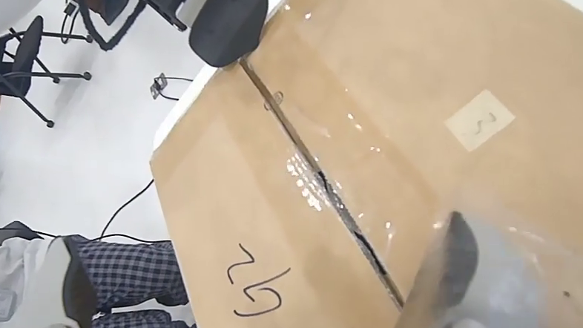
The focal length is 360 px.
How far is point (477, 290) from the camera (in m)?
0.075
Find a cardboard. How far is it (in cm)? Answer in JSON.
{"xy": [428, 76], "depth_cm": 15.2}
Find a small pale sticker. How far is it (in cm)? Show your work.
Position in the image: (484, 114)
Endpoints: (457, 138), (501, 103)
Size in pixels = sqrt((501 - 457)**2 + (138 - 103)**2) = 56 px
True size ~ 2.1 cm
Depth = focal length * true size / size in pixels = 360 * 2.1 / 56 = 13.5 cm
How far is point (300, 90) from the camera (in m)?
0.203
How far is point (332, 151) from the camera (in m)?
0.179
